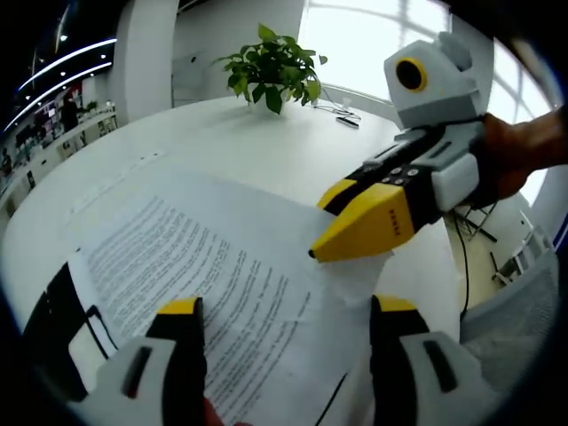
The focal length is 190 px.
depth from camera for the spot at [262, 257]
about 0.165 m
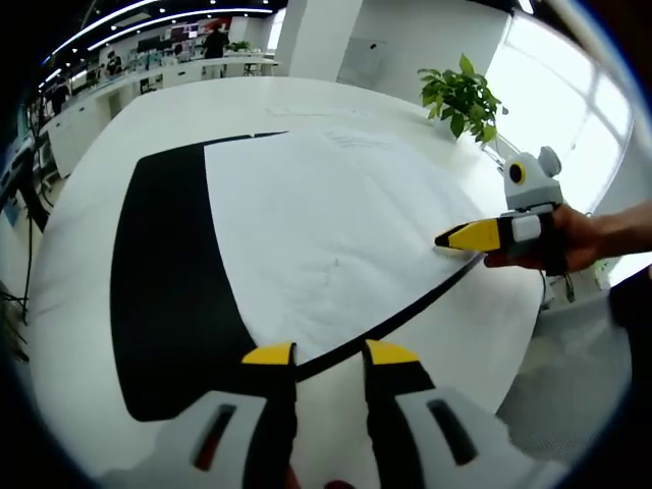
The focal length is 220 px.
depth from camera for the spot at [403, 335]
about 0.151 m
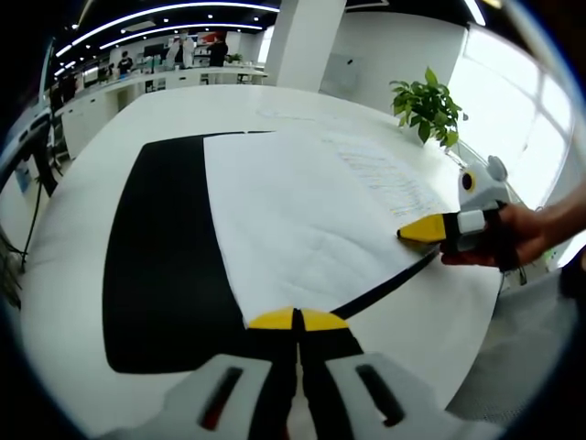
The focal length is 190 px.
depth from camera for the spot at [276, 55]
about 2.032 m
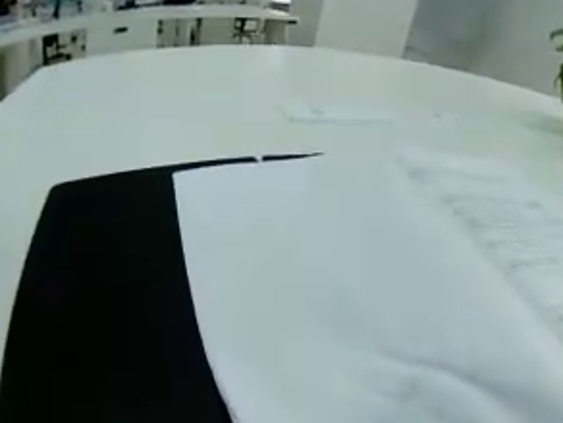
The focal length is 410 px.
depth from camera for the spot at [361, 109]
about 0.549 m
